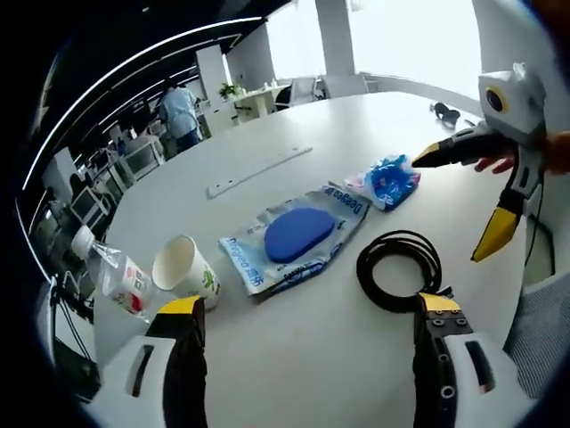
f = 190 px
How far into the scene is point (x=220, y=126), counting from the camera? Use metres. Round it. ~2.49 m
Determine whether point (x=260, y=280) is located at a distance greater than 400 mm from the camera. no
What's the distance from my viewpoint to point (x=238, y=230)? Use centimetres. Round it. ~28 cm
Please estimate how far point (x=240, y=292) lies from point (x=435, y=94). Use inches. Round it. ~94 in
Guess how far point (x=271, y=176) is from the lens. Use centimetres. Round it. ~41 cm
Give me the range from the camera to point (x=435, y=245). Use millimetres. ~224 mm
